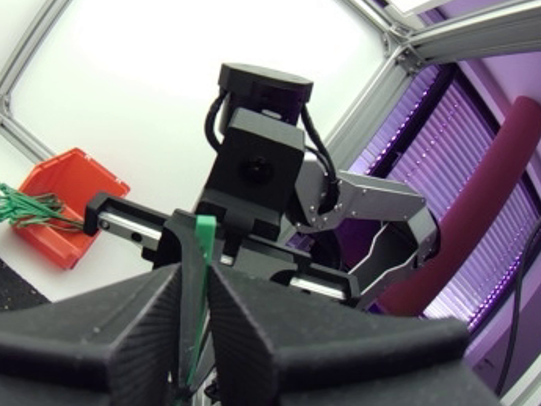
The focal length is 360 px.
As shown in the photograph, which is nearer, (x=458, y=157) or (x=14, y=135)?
(x=14, y=135)

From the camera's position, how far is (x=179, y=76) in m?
0.730

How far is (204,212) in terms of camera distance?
0.625 ft

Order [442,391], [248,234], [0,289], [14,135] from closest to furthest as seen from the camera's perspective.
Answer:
[442,391] < [248,234] < [0,289] < [14,135]

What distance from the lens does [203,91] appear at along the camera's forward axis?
747 millimetres

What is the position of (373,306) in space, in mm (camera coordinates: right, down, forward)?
(644, 621, 2038)

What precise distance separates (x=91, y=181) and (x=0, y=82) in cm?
36.6

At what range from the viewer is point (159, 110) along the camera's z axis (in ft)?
2.439

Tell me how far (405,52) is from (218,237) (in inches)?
29.36

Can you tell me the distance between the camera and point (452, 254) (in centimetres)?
217.2

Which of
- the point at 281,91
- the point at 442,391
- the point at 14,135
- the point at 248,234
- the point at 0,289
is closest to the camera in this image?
the point at 442,391

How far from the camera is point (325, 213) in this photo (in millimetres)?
297

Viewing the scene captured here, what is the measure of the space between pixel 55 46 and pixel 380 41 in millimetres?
780

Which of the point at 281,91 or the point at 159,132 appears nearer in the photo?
the point at 281,91

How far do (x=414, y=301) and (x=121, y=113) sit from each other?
7.083 ft

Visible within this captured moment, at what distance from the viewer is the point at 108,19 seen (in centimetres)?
66.7

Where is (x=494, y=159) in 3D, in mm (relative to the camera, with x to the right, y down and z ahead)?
(1564, -255, 2083)

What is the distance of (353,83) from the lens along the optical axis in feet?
2.603

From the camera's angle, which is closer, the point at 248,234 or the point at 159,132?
the point at 248,234

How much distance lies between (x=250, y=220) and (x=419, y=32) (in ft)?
2.314

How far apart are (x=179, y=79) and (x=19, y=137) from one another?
1.349 feet

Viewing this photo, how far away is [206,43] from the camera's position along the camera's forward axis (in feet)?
2.359

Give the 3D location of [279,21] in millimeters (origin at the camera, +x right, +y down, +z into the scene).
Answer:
(36, -405, 730)
